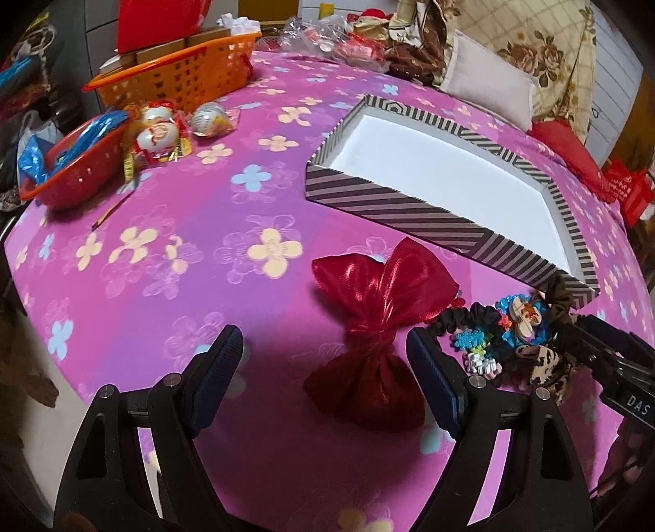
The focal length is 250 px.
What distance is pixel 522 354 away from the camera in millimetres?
121

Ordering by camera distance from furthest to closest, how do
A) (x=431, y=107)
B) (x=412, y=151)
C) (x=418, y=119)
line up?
(x=431, y=107), (x=418, y=119), (x=412, y=151)

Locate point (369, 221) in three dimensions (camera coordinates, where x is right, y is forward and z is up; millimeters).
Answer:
(37, 203, 38)

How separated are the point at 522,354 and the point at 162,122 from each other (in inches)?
15.97

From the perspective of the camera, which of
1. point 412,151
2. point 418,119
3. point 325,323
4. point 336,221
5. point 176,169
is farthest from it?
point 418,119

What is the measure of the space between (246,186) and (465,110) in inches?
23.22

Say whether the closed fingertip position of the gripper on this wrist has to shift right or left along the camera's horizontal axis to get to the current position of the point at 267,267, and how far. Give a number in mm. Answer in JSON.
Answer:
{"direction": "left", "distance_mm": 38}

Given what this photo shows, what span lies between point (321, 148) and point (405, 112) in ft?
0.670

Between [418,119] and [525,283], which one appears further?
[418,119]

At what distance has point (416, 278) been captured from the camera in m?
0.133

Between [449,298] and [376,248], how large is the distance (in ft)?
0.242

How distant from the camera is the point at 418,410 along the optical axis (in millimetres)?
114

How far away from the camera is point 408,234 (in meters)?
0.199

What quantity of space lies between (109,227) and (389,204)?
25.6 centimetres

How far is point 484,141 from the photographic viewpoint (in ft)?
0.930

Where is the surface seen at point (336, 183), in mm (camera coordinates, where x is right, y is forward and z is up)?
(10, 184, 64)

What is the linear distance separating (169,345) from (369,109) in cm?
37.5

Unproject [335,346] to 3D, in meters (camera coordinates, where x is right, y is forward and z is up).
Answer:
(0.006, 0.144, -0.046)

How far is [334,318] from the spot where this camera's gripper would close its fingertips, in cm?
2.4

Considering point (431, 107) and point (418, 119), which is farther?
point (431, 107)

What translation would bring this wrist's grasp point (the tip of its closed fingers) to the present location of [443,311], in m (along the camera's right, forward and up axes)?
(0.074, 0.012, 0.008)

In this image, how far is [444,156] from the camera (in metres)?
0.284

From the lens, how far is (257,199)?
20.5cm

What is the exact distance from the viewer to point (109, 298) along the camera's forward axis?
0.458ft

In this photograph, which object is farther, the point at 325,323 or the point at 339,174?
the point at 339,174

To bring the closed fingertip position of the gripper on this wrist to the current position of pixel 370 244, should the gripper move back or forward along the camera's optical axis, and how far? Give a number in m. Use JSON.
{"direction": "forward", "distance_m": 0.059}

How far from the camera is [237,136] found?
26.7 centimetres
